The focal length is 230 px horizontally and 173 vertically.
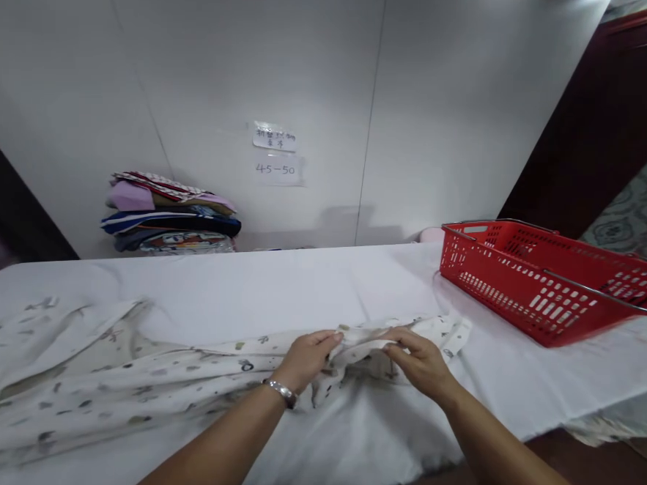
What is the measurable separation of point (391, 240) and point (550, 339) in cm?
146.5

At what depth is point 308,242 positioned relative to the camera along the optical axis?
5.346 ft

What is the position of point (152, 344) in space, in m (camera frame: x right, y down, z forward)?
(-0.342, 0.273, 0.471)

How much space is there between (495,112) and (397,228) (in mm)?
1145

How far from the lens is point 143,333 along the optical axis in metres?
0.513

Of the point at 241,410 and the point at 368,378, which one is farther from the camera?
the point at 368,378

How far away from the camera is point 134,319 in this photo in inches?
21.97

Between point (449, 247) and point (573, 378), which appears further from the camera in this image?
point (449, 247)

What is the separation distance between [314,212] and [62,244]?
1.234m

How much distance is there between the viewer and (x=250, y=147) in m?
1.178

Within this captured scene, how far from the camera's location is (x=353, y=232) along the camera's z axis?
5.531 feet

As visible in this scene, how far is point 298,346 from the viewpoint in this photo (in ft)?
1.091

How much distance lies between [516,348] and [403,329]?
0.400m

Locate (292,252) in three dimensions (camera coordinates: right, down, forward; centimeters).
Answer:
(-11.9, 5.7, 90.3)

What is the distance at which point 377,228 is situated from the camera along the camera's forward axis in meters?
1.773

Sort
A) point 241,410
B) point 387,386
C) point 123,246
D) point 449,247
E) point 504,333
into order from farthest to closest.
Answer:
1. point 123,246
2. point 449,247
3. point 504,333
4. point 387,386
5. point 241,410

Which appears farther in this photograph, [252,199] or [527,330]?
[252,199]

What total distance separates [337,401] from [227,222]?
0.935m

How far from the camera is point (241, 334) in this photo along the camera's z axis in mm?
495

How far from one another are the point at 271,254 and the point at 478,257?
69.2cm

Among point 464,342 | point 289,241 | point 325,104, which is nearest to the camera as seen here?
point 464,342

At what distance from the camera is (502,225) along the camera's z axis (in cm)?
76.3

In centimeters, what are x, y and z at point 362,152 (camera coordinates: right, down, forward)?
(23.4, -69.5, 136.1)
